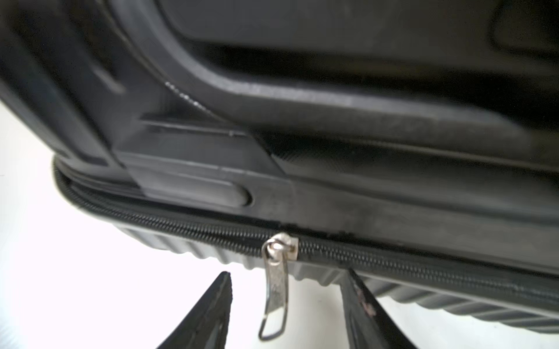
what's the forward distance to the curved black zipper track at (241, 242) from the fingertips along the tool axis
(in centimetres) Leave out the unit.
Answer:
1.0
Which way is the curved black zipper track at (241, 242) from the gripper, left or right?
Answer:
left
Using the camera on my hand, how far up or down is the curved black zipper track at (241, 242) from where I point, in centimetres?
Answer:
1.5 up
